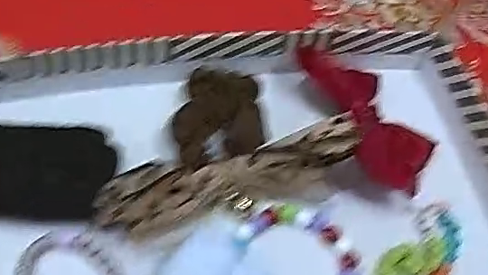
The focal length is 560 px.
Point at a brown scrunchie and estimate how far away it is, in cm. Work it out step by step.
Position in the image: (220, 97)
Opposite edges: (170, 121), (259, 108)
Size in pixels = √((259 - 170)² + (121 - 108)²) = 90 px
Actual size ≈ 5.0 cm
Depth = focal length · actual size / size in pixels = 560 · 5.0 / 90 = 31.1 cm
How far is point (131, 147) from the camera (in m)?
0.302
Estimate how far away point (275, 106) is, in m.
0.343
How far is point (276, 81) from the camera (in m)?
0.352
